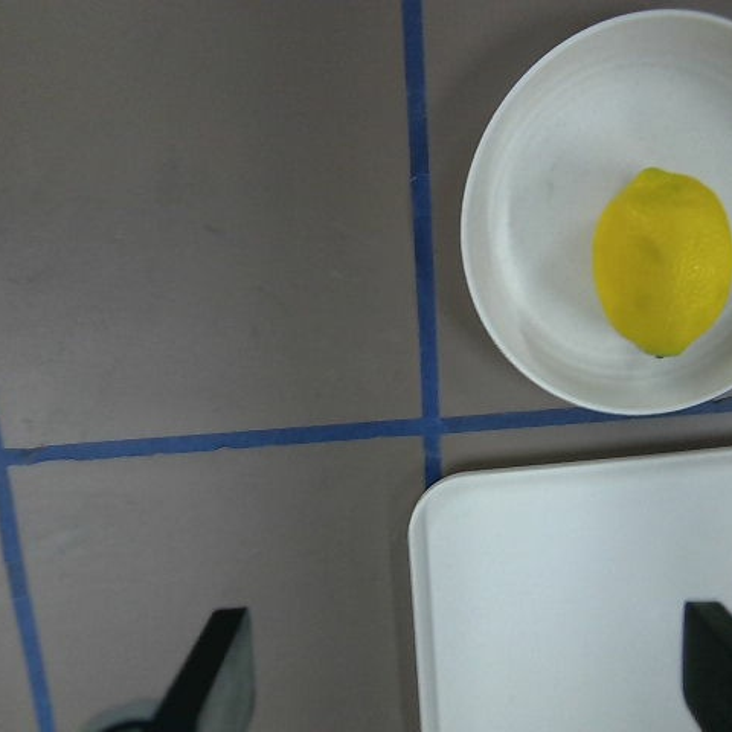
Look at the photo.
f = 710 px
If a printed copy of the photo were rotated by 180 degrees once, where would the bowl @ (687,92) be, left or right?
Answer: left
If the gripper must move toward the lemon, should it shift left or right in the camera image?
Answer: right
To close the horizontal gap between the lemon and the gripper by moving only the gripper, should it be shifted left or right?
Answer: right
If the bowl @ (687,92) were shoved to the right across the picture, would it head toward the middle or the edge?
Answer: the edge
